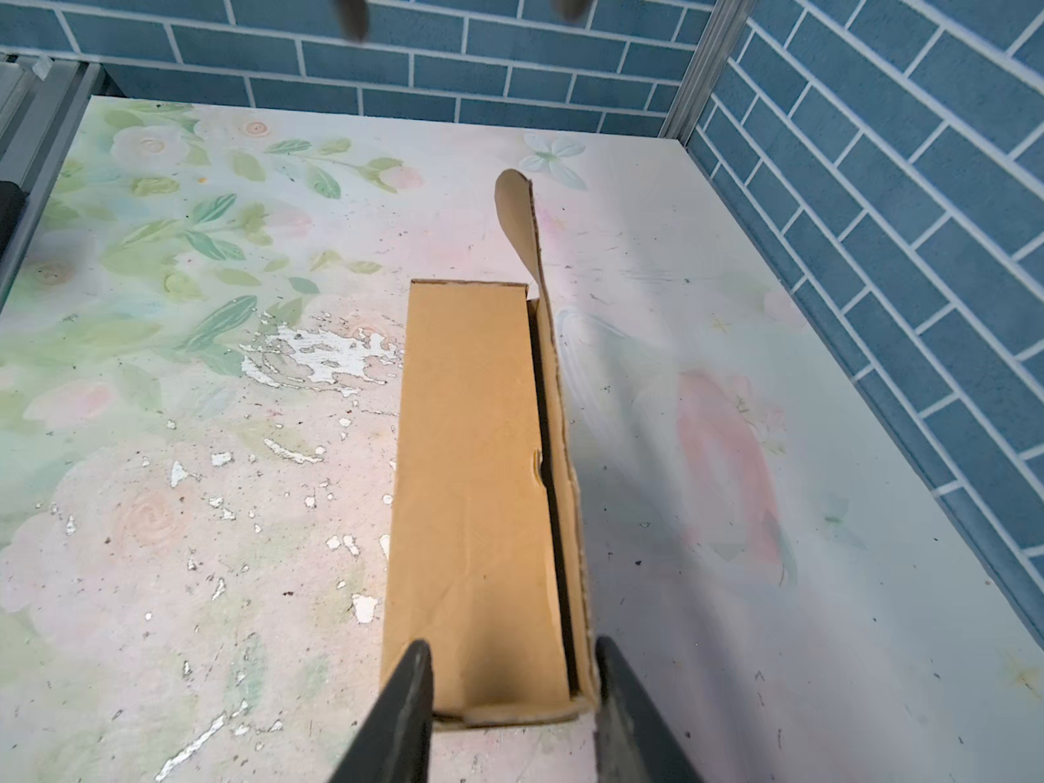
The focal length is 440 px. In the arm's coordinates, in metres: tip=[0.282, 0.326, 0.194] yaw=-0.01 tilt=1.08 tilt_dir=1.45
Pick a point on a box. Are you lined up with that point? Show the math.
Box: at (487, 564)
Where the gripper would land if lowered vertically: (484, 672)
Error right in the image ≈ 0.001 m
Error up in the image ≈ 0.025 m
Image right, in the arm's axes = (cos(yaw), sin(yaw)) = (cos(-0.01), sin(-0.01)) = (1.000, -0.010)
Image up, in the arm's axes = (-sin(yaw), cos(yaw)) = (0.010, 1.000)
Move = error right × image right + error up × image up = 0.001 × (1.000, -0.010) + 0.025 × (0.010, 1.000) = (0.001, 0.025) m
New position = tip + move = (0.282, 0.326) + (0.001, 0.025) = (0.283, 0.351) m
Distance to move = √(0.001² + 0.025²) = 0.025 m
Lined up (within 0.02 m)? 0.025 ≥ 0.02, so no
